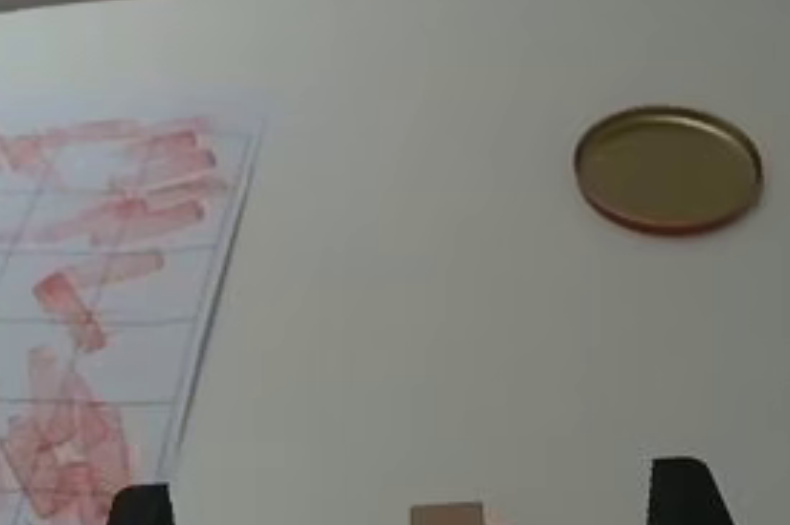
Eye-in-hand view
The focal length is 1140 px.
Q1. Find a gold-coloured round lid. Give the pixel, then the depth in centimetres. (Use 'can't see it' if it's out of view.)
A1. column 667, row 167, 40.1 cm

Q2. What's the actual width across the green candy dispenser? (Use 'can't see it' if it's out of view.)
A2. can't see it

